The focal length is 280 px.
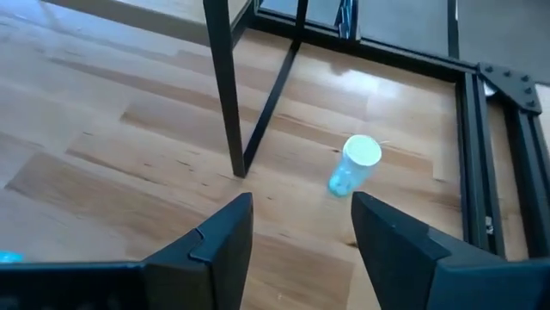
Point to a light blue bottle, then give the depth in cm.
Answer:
(353, 164), 19.8 cm

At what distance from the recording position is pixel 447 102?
1.060ft

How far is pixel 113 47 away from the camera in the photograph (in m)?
0.320

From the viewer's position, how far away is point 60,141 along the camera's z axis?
25.2 centimetres

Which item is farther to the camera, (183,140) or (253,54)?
(253,54)

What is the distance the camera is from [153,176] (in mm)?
242

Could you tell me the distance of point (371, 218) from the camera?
0.286 ft

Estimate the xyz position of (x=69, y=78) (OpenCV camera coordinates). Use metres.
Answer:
(-0.224, -0.081, 0.291)

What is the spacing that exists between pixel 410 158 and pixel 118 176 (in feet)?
0.897

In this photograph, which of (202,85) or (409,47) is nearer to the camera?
(202,85)

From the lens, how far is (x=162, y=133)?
0.266m

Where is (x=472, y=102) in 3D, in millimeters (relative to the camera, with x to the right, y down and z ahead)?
(205, -56, 296)

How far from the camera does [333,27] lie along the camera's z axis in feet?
1.137

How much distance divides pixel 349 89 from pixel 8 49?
0.381m

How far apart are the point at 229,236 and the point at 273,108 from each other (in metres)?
0.234

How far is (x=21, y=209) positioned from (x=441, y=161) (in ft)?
1.226

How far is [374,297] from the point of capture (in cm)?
20.8

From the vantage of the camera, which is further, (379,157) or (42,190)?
(42,190)
